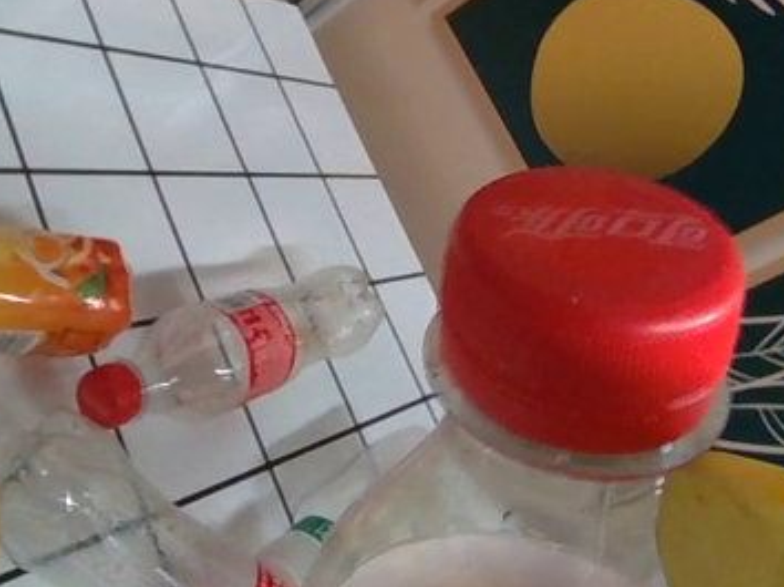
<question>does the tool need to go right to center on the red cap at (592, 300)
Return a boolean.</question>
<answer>True</answer>
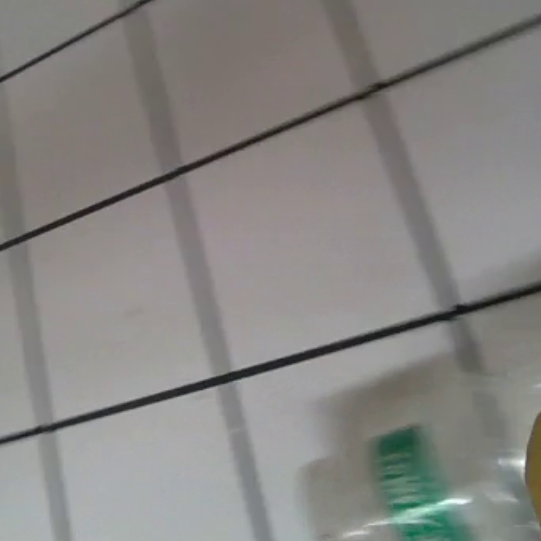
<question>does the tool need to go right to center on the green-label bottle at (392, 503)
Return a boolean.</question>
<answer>True</answer>
